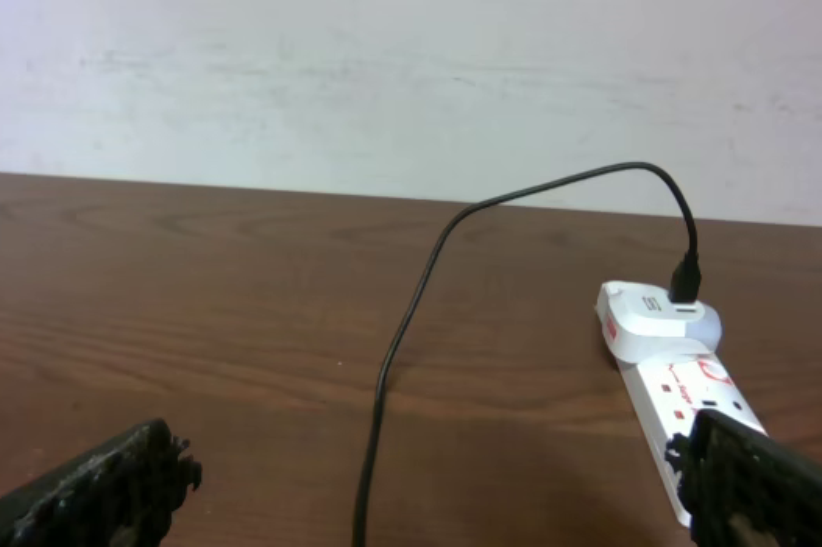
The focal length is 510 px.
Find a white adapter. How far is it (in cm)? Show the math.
Position in the image: (660, 334)
Edges: (636, 408), (725, 372)
Apparent span = √((725 − 636)² + (408 − 372)²) = 96 px
Real span ≈ 5.9 cm
Depth = focal length × real span ÷ apparent span = 510 × 5.9 ÷ 96 = 31.3 cm
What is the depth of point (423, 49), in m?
0.533
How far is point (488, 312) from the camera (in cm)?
41.1
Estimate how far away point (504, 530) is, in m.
0.252
